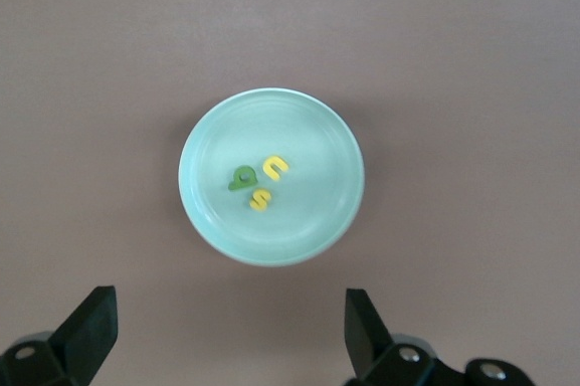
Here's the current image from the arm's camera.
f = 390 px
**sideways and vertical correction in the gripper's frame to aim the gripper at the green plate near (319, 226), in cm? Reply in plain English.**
Aligning the claw with the green plate near (319, 226) in the gripper frame takes 7.9 centimeters to the right and 5.0 centimeters down.

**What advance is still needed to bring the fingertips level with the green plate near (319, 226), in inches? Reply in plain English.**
For the fingertips to be even with the green plate near (319, 226), the arm must advance 10.6 inches.

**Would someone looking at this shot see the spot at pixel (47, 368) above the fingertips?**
No.

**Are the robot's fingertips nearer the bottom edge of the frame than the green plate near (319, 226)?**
Yes.

